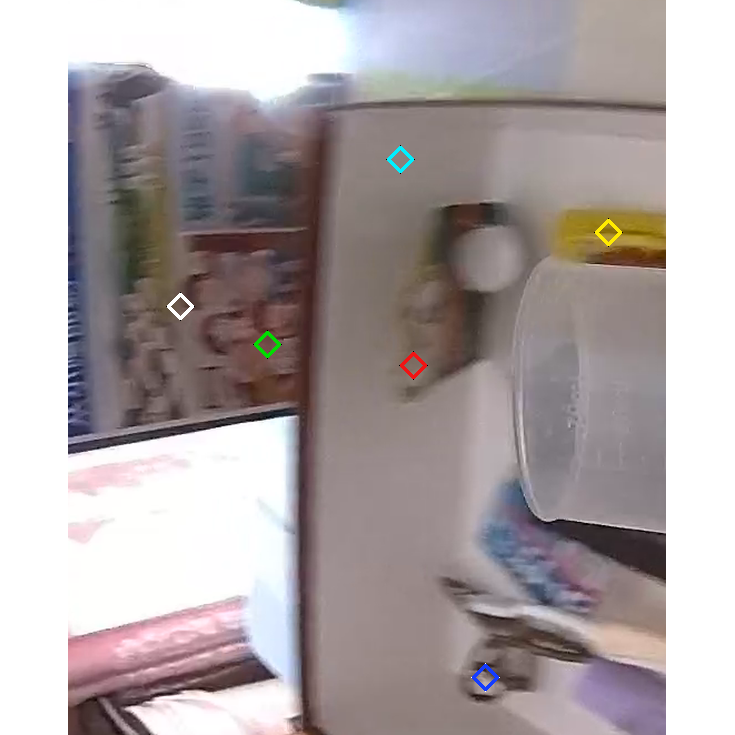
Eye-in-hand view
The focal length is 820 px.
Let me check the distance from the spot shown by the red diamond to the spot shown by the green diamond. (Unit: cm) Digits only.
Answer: 15.8
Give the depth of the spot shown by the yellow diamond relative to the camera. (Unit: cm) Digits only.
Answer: 35.7
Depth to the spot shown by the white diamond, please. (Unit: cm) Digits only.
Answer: 48.4
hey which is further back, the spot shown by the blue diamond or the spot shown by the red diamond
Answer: spot shown by the blue diamond
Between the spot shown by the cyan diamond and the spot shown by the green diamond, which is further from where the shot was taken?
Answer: spot shown by the green diamond
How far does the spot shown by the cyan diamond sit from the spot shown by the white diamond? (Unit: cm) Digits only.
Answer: 16.6
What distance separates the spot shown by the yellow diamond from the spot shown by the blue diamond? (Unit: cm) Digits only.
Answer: 28.6
